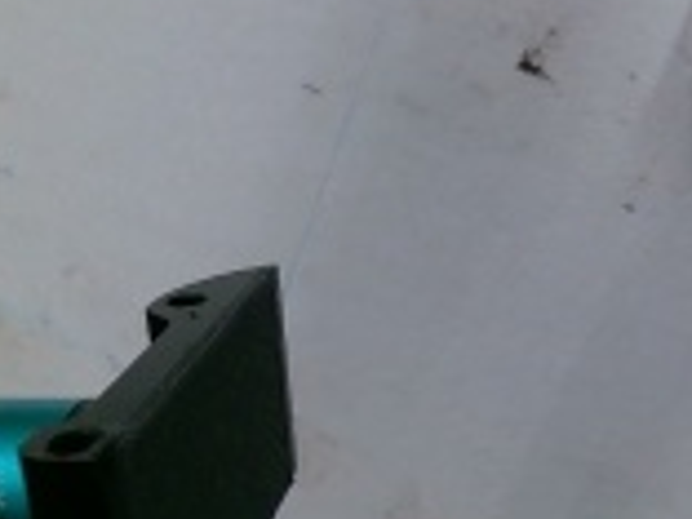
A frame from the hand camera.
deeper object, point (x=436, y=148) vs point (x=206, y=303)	Point (x=436, y=148).
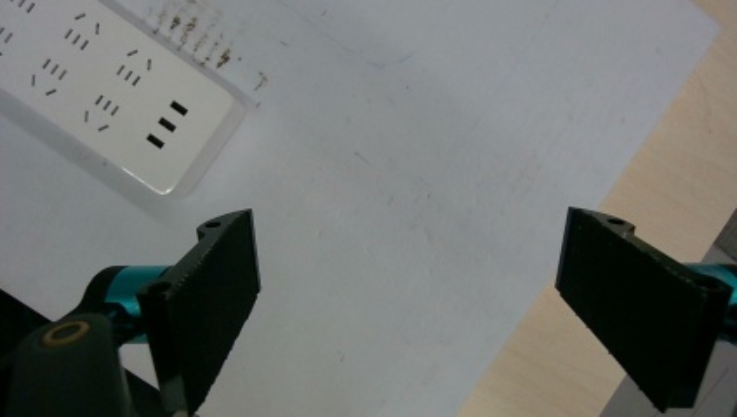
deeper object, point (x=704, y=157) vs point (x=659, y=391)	Point (x=704, y=157).
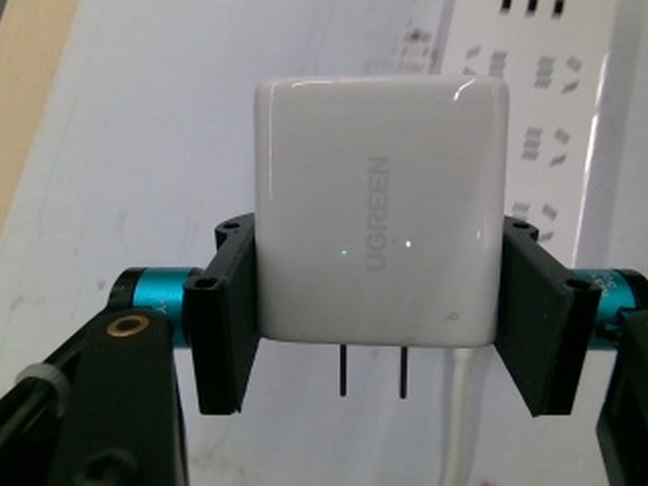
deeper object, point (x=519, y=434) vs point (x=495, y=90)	Point (x=519, y=434).
